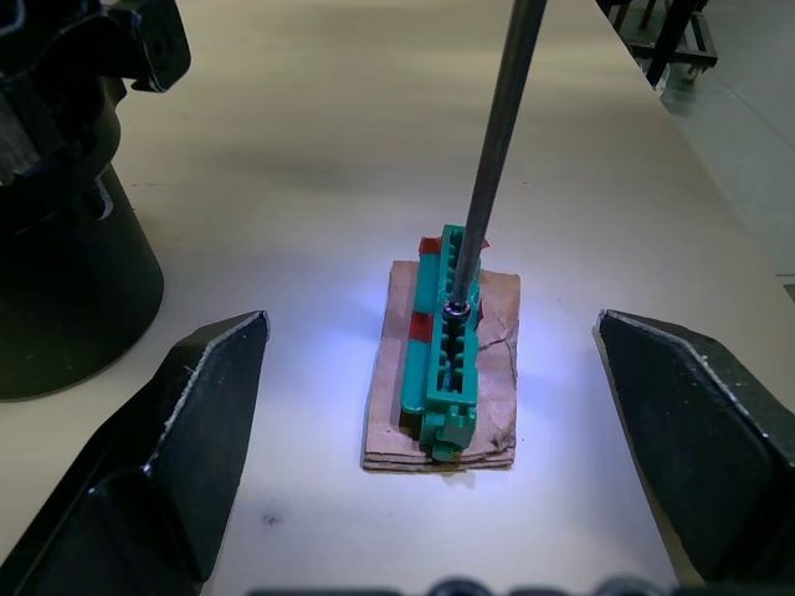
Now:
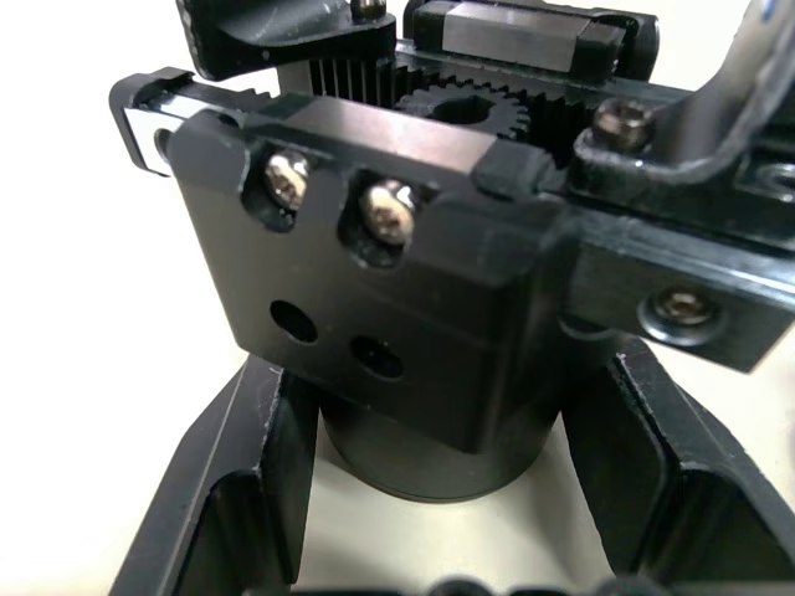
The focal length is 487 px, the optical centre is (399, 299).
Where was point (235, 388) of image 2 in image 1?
on the gripper
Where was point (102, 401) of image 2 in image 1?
out of view
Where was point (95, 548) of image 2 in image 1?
out of view
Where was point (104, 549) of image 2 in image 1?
out of view
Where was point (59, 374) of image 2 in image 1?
out of view
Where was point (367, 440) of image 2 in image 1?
on the gripper
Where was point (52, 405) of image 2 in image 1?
out of view
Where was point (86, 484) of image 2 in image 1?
out of view
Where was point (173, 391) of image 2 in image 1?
out of view
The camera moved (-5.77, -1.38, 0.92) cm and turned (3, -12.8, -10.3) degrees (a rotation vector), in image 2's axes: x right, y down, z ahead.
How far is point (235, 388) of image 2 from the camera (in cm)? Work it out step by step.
Same point in image 1: it moves with the camera, so can't triangulate
Depth by eye ~ 6.8 cm
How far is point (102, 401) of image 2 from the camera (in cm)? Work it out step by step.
Same point in image 1: out of view, so can't triangulate
Depth by eye ~ 10.0 cm
